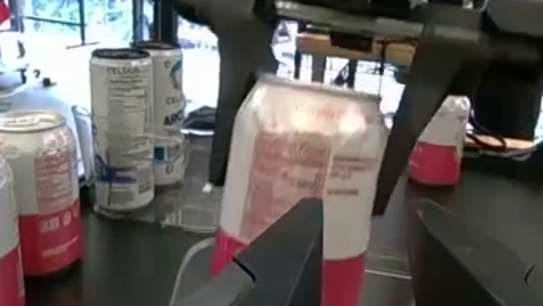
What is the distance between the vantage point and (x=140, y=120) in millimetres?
522

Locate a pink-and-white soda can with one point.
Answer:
(292,196)

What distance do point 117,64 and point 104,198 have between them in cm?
14.4

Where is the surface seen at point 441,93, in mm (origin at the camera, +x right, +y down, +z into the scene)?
(73, -26, 214)

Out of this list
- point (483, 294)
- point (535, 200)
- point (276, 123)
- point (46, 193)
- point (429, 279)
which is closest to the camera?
point (483, 294)

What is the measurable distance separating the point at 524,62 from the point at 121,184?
0.431 m

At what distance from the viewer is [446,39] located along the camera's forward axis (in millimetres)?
208

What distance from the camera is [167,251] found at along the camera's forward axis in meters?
0.502

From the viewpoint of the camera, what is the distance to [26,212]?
427 millimetres

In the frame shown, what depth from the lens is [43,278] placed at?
0.450 metres

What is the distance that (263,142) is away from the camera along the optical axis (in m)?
0.209

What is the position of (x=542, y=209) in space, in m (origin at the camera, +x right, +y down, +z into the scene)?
(0.344, 0.072, 0.627)

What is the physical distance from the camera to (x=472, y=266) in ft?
0.233

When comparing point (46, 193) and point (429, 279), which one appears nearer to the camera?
point (429, 279)

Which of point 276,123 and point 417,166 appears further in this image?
point 417,166

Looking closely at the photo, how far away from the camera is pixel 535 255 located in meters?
0.514

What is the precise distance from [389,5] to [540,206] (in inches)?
20.69

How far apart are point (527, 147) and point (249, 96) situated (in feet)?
2.359
